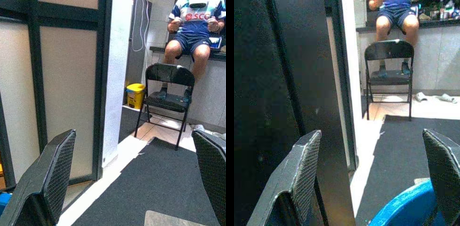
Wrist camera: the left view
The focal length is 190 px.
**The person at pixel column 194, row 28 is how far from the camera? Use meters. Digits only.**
1.602

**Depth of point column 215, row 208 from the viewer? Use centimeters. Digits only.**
8.4

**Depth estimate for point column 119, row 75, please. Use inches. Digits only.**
41.7

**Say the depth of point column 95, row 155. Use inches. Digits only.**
43.7

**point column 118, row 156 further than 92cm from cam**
Yes.

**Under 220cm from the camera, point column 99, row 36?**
Yes.

